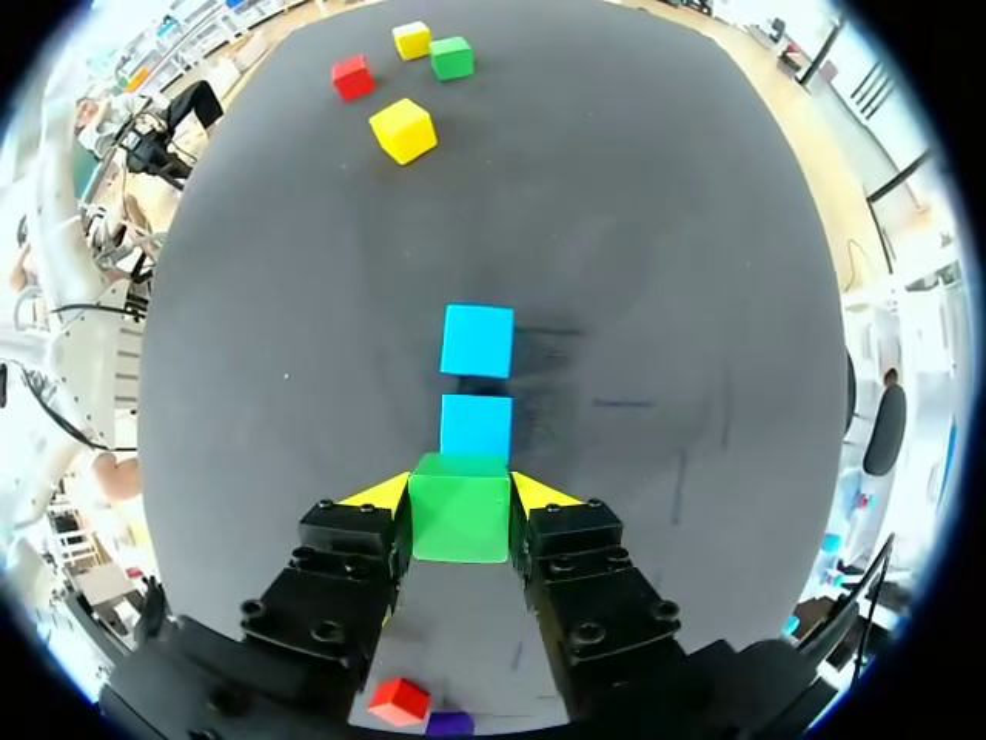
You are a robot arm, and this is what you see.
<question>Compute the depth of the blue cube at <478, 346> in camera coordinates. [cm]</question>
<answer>14.1</answer>
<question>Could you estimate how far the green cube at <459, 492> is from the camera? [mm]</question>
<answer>90</answer>
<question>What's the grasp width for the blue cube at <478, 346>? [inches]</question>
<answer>1.1</answer>
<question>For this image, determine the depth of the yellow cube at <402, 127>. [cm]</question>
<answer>15.8</answer>
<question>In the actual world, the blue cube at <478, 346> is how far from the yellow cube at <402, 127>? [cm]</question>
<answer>14.3</answer>
